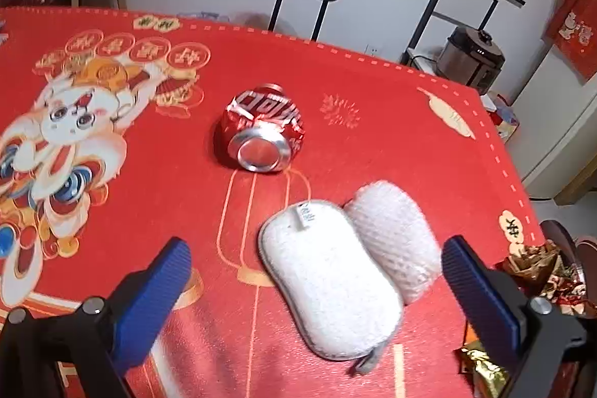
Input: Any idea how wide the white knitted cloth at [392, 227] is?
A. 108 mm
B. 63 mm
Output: B. 63 mm
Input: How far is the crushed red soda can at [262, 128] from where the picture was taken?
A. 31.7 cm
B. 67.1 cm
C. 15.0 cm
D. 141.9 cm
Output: A. 31.7 cm
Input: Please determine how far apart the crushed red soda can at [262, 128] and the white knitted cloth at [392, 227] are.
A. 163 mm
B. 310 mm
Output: A. 163 mm
